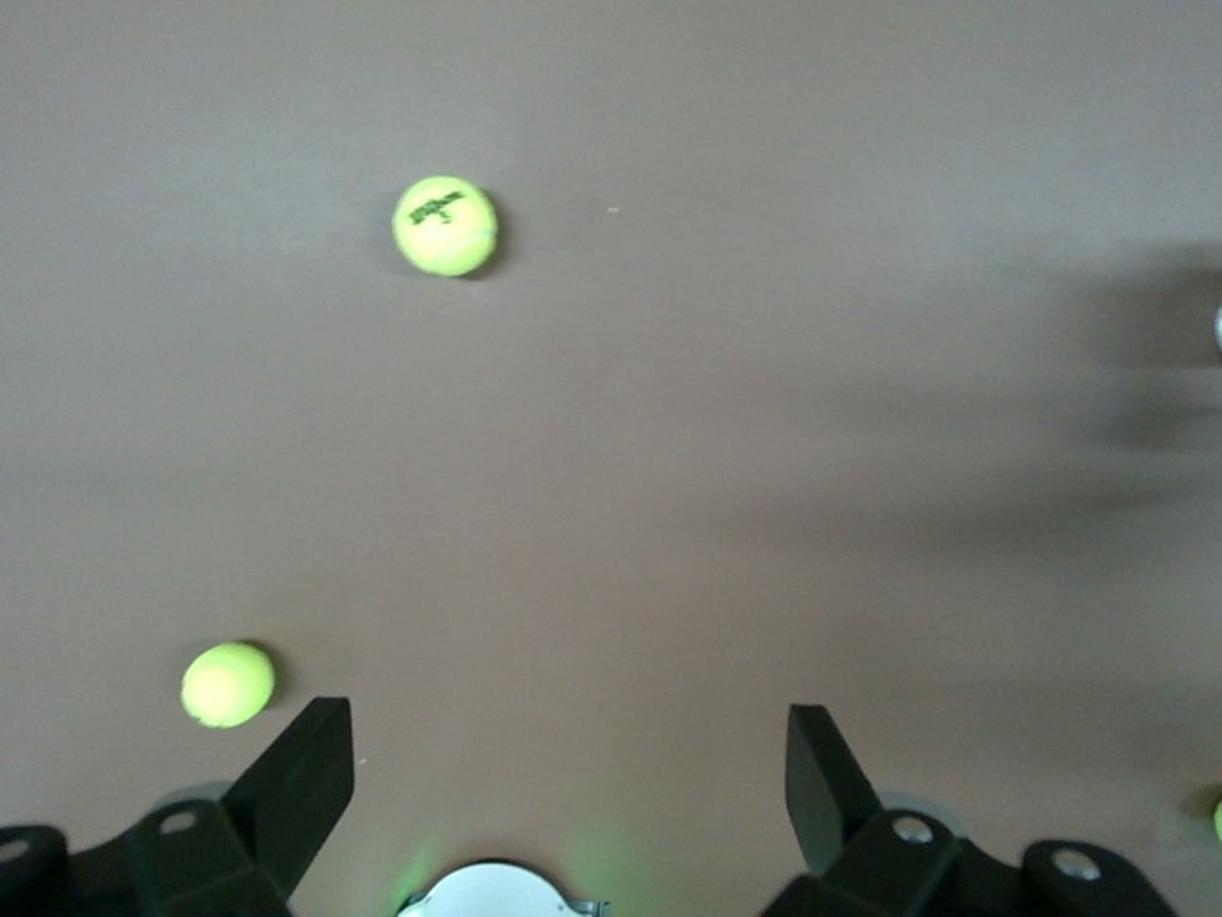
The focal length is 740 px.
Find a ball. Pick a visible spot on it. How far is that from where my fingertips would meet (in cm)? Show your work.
Where the fingertips would meet: at (570, 746), depth ≈ 16.4 cm
Ball: at (443, 220), depth ≈ 50.6 cm
Forward = object depth − fingertip depth = 50.6 − 16.4 = 34.2 cm
Right of the fingertips ≈ -10.8 cm
Down from the fingertips ≈ -23.1 cm
Straight-line distance = √(forward² + right² + down²) = √(34.2² + (-10.8)² + (-23.1)²) = 42.7 cm
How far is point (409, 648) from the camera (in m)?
0.651
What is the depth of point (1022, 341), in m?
0.589
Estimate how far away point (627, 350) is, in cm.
58.9
